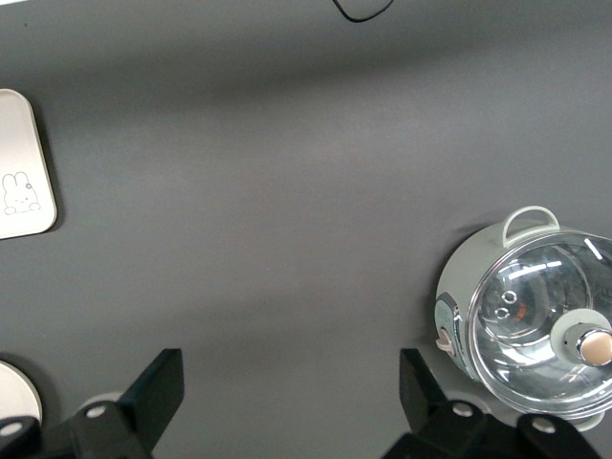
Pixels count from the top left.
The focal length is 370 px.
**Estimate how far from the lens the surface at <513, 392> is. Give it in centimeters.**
47.5

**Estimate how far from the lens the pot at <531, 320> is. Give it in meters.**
0.530

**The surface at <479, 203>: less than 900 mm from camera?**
Yes.

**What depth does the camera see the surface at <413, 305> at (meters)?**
0.595

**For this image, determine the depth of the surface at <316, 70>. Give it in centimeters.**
55.3

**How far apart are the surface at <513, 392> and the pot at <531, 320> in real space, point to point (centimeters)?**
11.2

